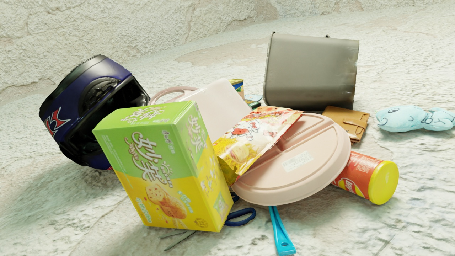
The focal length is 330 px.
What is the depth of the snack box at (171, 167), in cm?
52.6
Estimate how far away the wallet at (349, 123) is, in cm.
75.4
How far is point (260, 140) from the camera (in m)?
0.569
